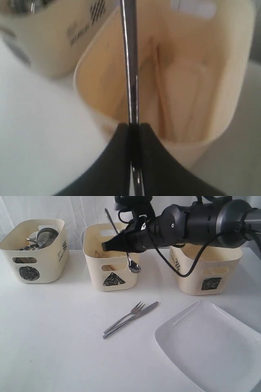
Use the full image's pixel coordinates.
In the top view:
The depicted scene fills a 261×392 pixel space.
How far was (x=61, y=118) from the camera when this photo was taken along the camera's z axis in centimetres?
41.4

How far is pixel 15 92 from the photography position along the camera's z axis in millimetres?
468

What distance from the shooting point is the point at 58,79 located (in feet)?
1.477

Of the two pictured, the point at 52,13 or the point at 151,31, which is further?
the point at 151,31

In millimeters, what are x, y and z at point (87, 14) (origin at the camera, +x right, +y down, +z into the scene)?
(-84, -150, 402)

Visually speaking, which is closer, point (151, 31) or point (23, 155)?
point (23, 155)

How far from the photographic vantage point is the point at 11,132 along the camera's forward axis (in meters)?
0.400

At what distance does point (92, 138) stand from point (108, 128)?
5.93 inches

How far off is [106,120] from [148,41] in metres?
0.261

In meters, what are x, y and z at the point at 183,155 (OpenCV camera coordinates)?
(0.056, 0.069, 0.211)

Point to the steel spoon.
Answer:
(129, 61)

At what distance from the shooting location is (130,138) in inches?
4.07

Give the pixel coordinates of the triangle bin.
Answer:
(228,122)

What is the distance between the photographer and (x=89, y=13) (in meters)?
0.405

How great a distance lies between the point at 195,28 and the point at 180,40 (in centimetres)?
4.4

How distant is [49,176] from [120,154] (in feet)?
1.011

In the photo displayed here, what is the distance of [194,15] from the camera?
0.363 m

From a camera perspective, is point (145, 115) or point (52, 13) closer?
point (52, 13)

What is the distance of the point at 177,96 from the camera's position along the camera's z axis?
1.345 ft
